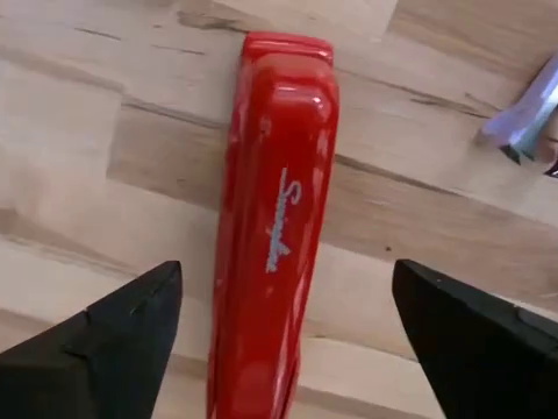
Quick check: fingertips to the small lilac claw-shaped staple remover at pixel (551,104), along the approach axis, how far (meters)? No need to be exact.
0.07 m
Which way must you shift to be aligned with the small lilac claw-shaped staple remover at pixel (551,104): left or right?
Right
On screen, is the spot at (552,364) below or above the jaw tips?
Below
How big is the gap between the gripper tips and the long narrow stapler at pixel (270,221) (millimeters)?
20 mm
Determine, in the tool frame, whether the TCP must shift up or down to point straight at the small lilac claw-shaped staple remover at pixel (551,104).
Up
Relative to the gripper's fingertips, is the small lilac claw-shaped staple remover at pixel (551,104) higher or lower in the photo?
Higher
